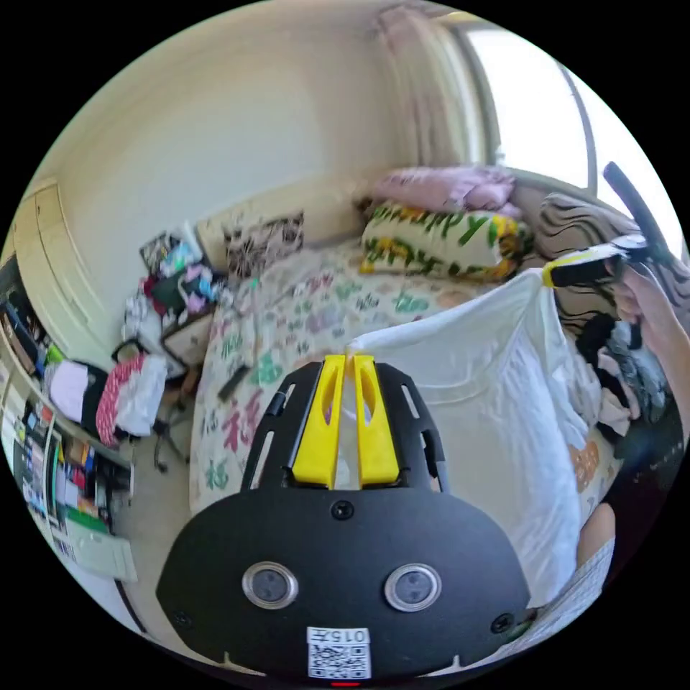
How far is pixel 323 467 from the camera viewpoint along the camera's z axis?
2.48 inches

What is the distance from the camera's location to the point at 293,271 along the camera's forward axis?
4.126 feet

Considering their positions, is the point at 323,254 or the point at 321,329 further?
the point at 323,254

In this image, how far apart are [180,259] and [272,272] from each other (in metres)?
0.771

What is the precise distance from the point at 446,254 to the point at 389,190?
2.230 feet

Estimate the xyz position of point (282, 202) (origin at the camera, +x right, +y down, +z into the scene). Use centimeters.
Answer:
(-55.0, -126.3, 136.2)

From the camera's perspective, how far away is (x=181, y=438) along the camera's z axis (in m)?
1.063

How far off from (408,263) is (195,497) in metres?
1.484

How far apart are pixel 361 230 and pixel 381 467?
1.969m

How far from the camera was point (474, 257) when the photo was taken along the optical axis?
0.789m

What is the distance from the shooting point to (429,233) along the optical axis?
0.909 m

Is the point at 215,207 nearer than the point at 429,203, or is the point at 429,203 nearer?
the point at 429,203

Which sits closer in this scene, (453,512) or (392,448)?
(453,512)

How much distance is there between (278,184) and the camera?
1296 mm

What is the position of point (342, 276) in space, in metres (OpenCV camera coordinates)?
(-0.038, -0.477, 1.198)

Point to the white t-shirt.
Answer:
(495,402)

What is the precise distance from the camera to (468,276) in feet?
3.058

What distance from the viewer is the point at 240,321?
3.605 feet
